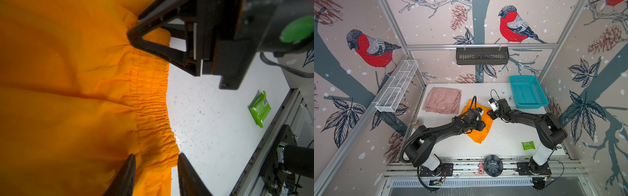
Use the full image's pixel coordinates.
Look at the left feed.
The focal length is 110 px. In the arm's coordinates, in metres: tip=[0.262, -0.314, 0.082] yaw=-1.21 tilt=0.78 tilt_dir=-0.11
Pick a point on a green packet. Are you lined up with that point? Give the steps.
Green packet: at (260, 108)
Where the gripper would land if it went straight down: (143, 150)
Gap right in the image ≈ 0.321 m
Gap up in the image ≈ 0.056 m
Image right, in the arm's axes = (cos(yaw), sin(yaw)) = (cos(-1.21), sin(-1.21)) = (0.353, -0.936)
Image up, in the arm's axes = (-sin(yaw), cos(yaw)) = (0.936, 0.353)
Move = gap right · image right + gap up · image up = 0.321 · (0.353, -0.936) + 0.056 · (0.936, 0.353) = (0.166, -0.281) m
Goal = tip + move = (0.262, -0.314) + (0.166, -0.281) = (0.428, -0.595) m
Length of the move = √(0.166² + (-0.281)²) = 0.326 m
Lined up (within 0.02 m)? 0.326 ≥ 0.02, so no
